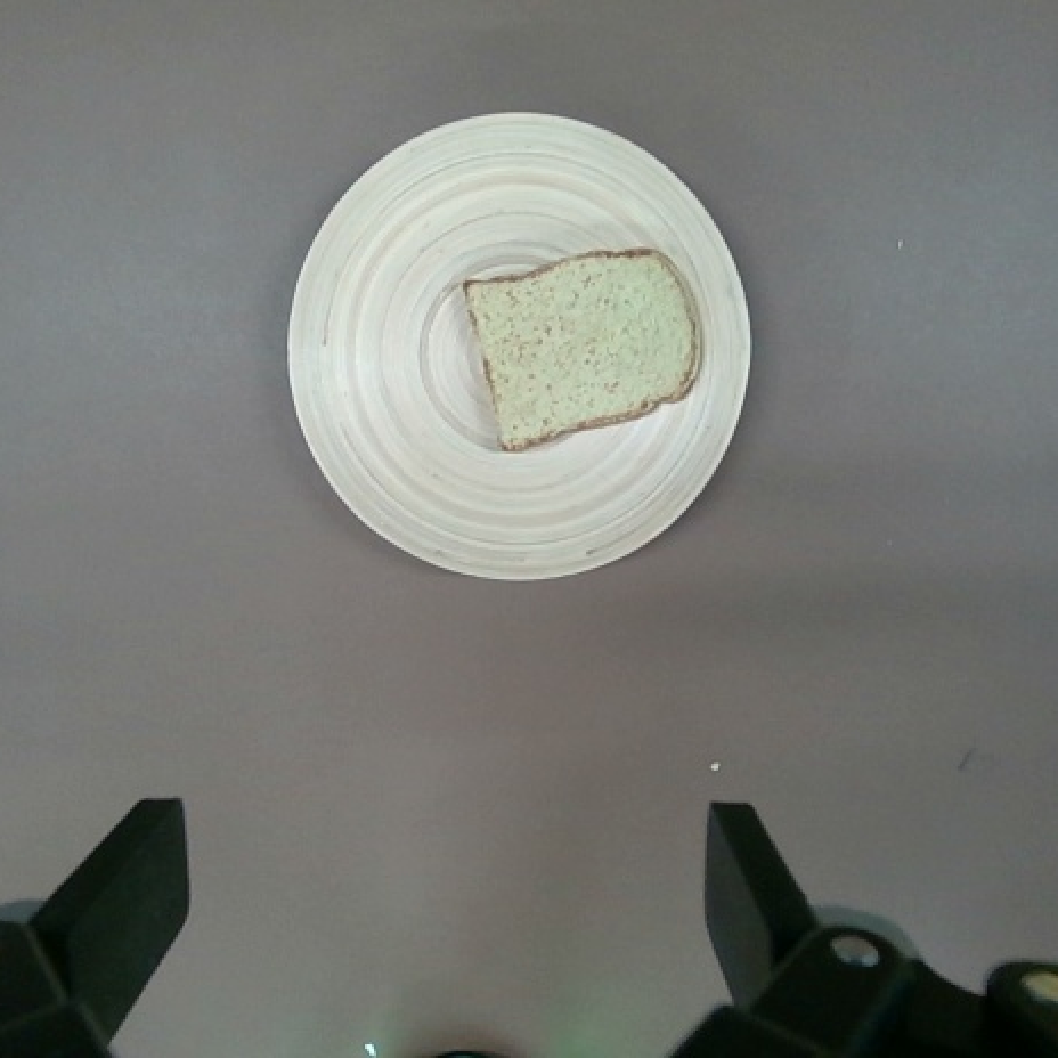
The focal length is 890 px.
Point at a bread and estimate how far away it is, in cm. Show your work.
Location: (589, 338)
Edge pixels: (484, 368), (697, 317)
Size in the image = sqrt((697 - 484)**2 + (368 - 317)**2) = 219 px
Real size ~ 14.2 cm
Depth = focal length * real size / size in the image = 890 * 14.2 / 219 = 57.7 cm
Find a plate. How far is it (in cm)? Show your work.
Location: (507, 192)
Edge pixels: (519, 115), (519, 578)
Size in the image = 578 - 115 = 463 px
Real size ~ 29.9 cm
Depth = focal length * real size / size in the image = 890 * 29.9 / 463 = 57.5 cm
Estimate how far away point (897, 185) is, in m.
0.59
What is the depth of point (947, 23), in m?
0.57
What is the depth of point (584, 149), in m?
0.56
